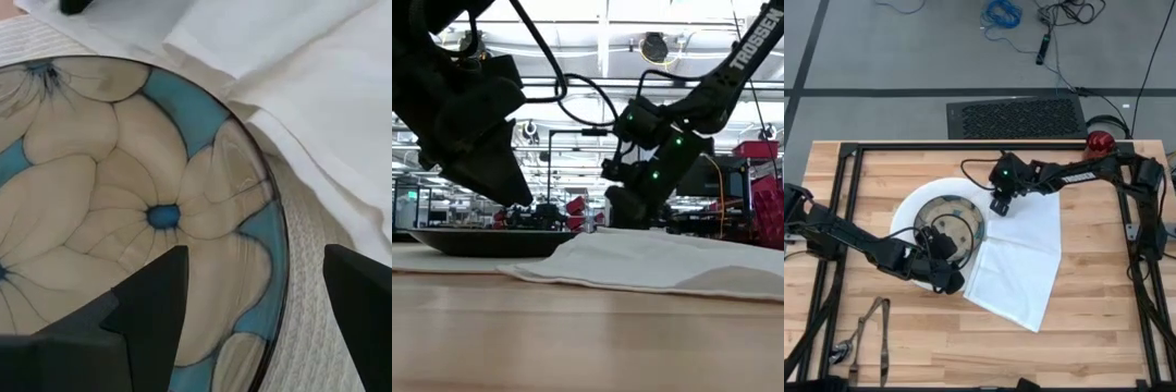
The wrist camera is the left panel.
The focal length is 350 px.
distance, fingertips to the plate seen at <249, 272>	3.2 cm
